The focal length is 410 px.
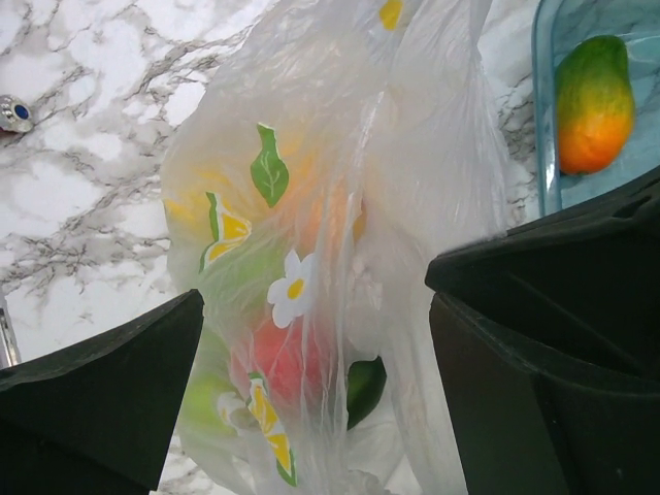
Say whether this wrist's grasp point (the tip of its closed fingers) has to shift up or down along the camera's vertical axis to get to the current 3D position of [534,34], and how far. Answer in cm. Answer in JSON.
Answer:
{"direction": "up", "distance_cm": 18.5}

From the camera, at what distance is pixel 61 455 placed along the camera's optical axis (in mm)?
72

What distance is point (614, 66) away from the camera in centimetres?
32.4

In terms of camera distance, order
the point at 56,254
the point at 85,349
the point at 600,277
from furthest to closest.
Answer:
the point at 56,254 → the point at 600,277 → the point at 85,349

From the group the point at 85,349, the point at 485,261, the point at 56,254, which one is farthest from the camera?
the point at 56,254

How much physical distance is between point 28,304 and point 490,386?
501 millimetres

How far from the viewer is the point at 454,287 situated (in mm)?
157

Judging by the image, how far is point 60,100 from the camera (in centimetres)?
44.4

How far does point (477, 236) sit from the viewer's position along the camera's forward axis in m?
0.15

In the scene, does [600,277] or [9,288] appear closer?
[600,277]

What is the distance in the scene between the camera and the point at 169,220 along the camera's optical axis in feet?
1.29

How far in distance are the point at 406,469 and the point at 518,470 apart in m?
0.34

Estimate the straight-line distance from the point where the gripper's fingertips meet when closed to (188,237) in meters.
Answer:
0.26

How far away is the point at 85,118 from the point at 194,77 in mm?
131

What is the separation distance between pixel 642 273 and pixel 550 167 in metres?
0.22

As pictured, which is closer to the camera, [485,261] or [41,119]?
[485,261]

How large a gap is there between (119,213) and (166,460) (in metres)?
0.26

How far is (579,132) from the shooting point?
32.4cm

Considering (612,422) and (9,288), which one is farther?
(9,288)

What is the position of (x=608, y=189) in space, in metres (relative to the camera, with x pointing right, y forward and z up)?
(0.253, 0.367, 0.058)

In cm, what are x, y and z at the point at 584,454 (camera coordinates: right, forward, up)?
(3.7, 5.9, -3.0)

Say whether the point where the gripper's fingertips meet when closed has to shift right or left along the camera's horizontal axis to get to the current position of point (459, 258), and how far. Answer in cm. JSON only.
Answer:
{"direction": "right", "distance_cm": 5.4}

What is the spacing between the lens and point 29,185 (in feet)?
1.45

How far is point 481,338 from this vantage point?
10.0 centimetres

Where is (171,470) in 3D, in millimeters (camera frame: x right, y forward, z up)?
(-162, 402, -220)

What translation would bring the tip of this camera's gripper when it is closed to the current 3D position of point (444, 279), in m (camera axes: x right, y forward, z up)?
(0.050, 0.010, 0.008)

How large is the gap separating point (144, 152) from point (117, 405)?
15.58 inches
